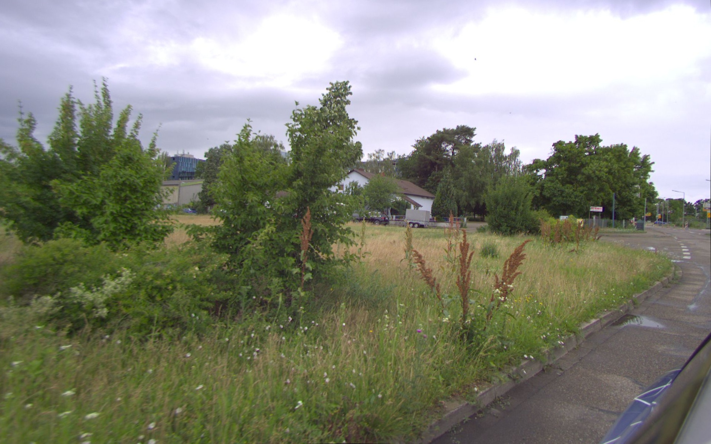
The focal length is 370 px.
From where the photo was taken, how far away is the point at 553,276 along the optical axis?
7.22m

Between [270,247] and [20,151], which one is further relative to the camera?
[20,151]

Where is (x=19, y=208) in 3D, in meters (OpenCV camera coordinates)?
(-4.30, -0.12, 4.77)

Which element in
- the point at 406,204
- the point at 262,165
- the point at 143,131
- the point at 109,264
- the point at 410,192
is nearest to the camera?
the point at 109,264

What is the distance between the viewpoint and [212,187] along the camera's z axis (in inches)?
189

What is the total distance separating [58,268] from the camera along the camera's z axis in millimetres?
3255

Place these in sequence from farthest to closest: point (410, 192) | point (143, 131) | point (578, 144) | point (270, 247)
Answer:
point (410, 192)
point (578, 144)
point (143, 131)
point (270, 247)

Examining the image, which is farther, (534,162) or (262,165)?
(534,162)

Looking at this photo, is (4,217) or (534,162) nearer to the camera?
(4,217)

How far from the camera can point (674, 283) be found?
874cm

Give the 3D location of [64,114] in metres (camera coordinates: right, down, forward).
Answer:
(-3.78, -1.31, 4.86)

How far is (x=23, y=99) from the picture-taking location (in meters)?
5.24

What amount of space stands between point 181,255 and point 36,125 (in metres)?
3.84

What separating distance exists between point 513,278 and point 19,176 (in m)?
7.99

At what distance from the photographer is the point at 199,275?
594cm

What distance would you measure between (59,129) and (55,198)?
0.96 m

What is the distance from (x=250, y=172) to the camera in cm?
501

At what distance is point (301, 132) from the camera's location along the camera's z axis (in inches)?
175

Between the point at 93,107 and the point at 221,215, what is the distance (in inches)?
112

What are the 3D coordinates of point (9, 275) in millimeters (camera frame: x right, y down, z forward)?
(-2932, 477, 3159)

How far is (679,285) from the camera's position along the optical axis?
854 cm

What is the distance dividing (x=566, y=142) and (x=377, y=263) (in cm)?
4093

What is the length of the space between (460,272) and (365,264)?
1.71 metres
